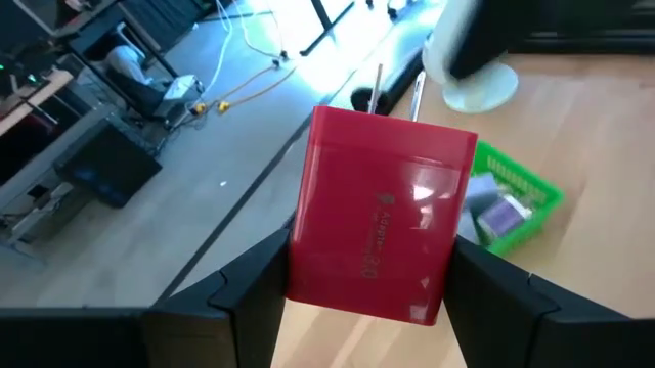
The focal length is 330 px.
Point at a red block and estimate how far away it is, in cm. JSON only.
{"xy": [374, 216], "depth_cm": 9.1}
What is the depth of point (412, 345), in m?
0.33
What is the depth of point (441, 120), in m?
0.49
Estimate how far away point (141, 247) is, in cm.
211.3
